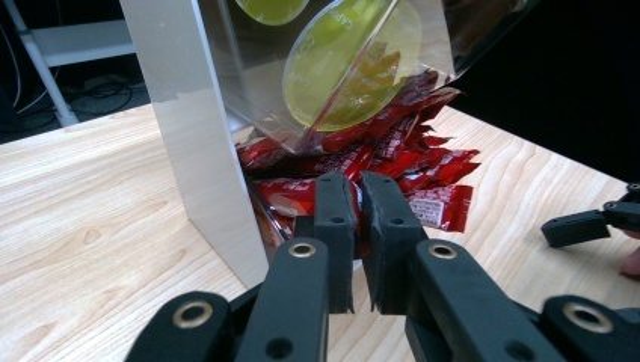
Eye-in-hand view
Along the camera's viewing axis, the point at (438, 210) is 0.159 metres out.
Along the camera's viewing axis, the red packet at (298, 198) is 0.130 metres out.
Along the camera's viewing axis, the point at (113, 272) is 0.225 metres out.
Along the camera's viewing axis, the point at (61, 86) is 1.673 metres out.
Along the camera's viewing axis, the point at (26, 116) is 1.434 metres out.
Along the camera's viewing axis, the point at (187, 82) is 0.143 metres out.
